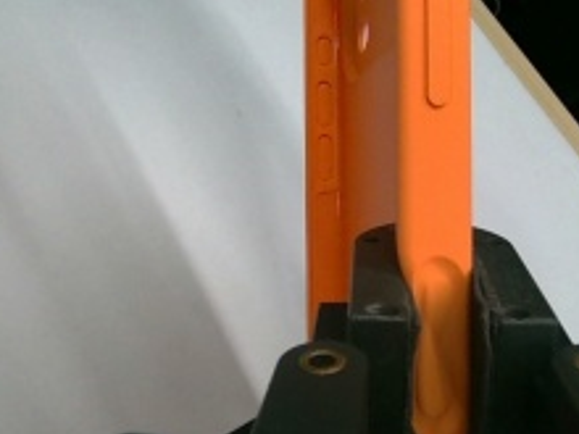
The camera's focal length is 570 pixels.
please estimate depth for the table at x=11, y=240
6.3 inches
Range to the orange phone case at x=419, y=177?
3.1 inches
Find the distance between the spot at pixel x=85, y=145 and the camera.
7.4 inches
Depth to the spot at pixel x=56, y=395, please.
5.7 inches
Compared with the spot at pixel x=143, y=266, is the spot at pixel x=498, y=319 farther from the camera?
No
